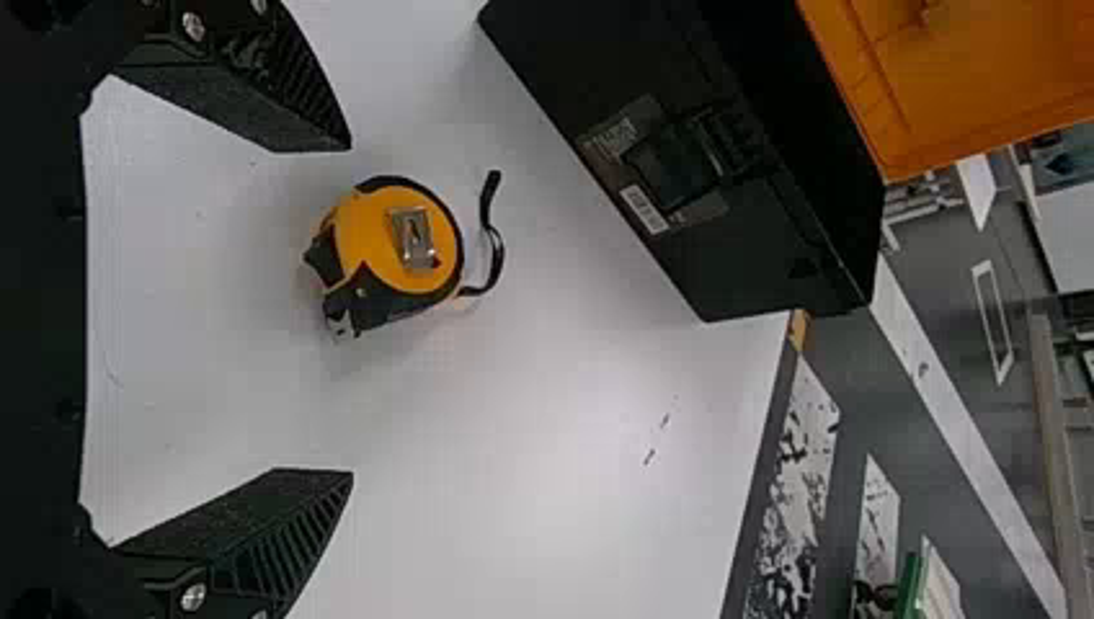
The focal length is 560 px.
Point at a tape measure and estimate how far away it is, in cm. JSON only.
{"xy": [385, 256], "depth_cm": 27.9}
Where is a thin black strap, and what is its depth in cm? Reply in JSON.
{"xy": [468, 290], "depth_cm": 33.4}
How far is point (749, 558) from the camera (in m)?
1.807
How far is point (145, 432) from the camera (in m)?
0.231
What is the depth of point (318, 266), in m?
0.281
